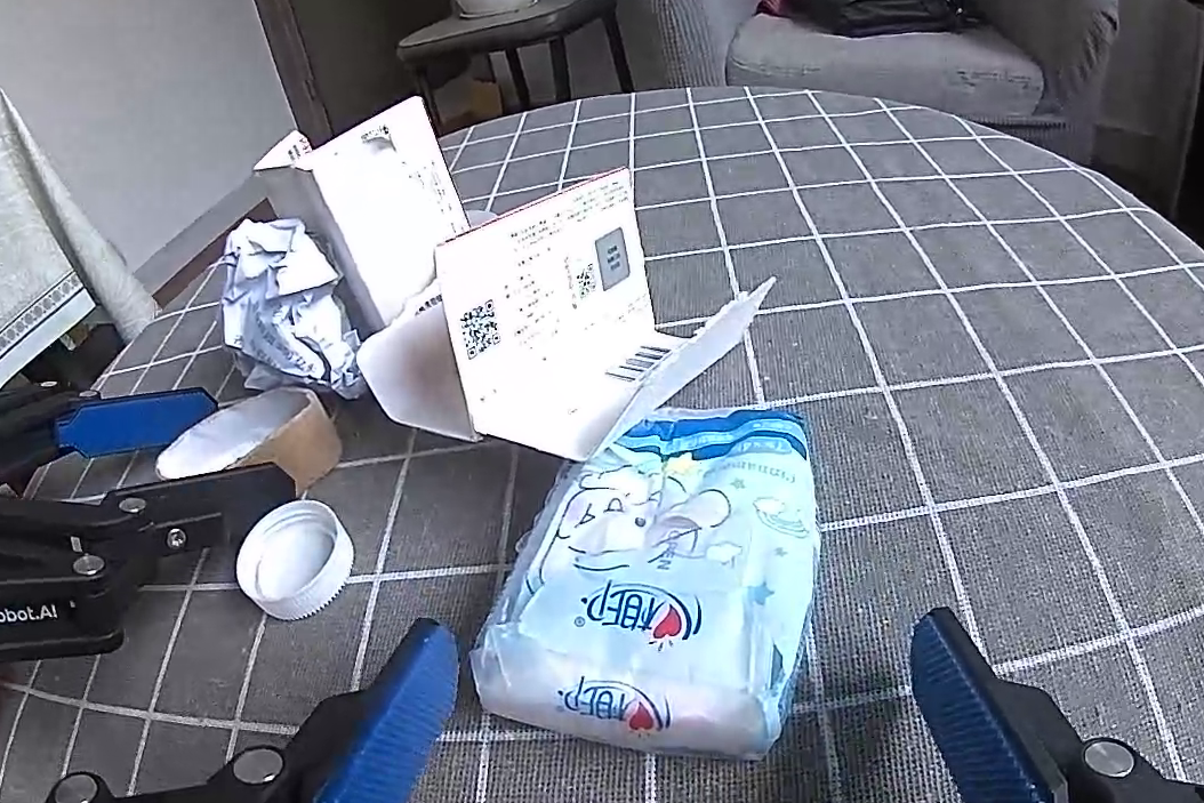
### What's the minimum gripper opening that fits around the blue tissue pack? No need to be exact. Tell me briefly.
About 2 inches across.

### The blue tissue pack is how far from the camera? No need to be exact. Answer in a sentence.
The blue tissue pack sits about 5 inches away.

